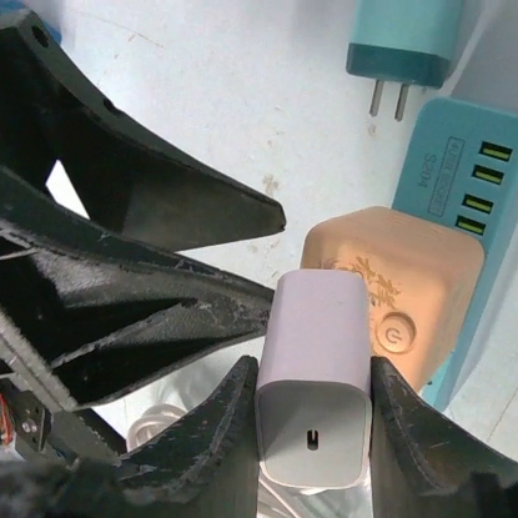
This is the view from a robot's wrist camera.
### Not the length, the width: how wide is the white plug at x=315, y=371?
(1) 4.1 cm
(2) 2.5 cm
2

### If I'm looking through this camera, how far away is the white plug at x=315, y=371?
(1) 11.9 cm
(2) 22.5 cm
1

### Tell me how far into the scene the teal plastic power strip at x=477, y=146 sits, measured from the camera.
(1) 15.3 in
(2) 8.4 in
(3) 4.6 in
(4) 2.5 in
2

